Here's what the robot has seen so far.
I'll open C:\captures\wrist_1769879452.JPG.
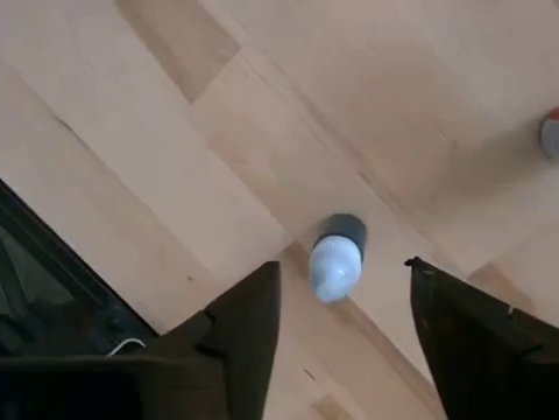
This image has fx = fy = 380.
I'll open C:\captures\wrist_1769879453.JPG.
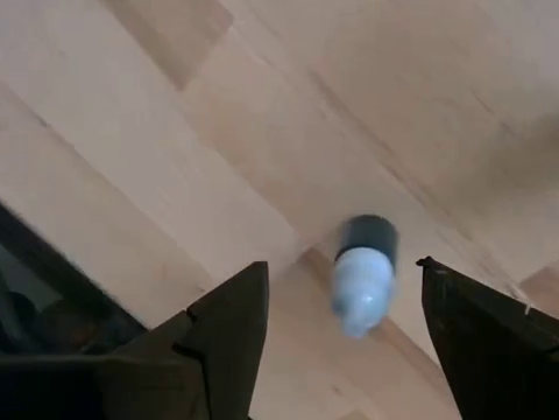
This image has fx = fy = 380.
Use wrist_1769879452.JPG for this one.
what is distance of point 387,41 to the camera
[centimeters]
13.0 centimetres
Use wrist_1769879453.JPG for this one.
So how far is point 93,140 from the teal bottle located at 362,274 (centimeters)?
11.8 centimetres
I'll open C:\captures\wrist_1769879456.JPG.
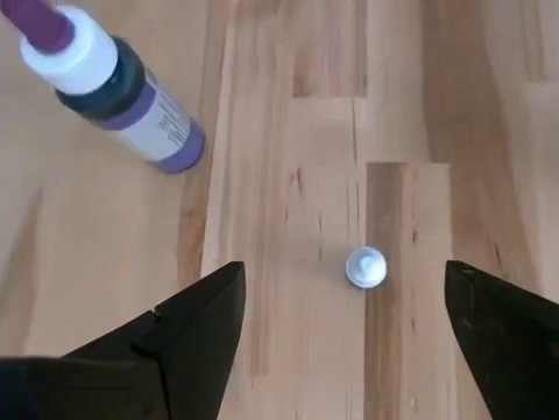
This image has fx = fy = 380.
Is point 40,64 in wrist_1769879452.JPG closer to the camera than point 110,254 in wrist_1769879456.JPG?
yep
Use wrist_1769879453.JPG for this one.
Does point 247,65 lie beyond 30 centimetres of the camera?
nope
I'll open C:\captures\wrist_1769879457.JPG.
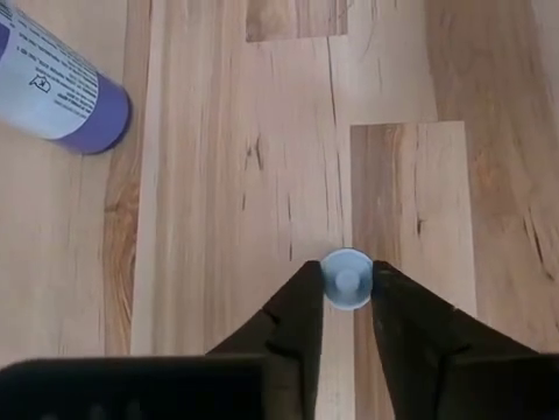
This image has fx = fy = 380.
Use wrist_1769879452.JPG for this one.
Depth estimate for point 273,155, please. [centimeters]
15.5 centimetres
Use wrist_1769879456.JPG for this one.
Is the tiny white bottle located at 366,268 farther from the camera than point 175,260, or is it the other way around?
point 175,260
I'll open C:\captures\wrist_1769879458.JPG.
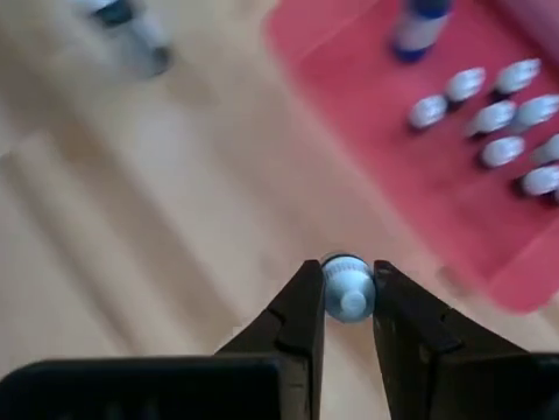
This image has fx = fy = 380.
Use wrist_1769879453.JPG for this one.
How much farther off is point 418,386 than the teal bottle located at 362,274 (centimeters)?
5.0 centimetres
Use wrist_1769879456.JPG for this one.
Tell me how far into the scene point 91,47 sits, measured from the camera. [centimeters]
13.6 centimetres
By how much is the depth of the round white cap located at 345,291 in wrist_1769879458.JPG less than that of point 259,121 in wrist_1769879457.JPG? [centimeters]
6.2 centimetres
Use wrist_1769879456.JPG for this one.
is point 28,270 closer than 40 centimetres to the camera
yep
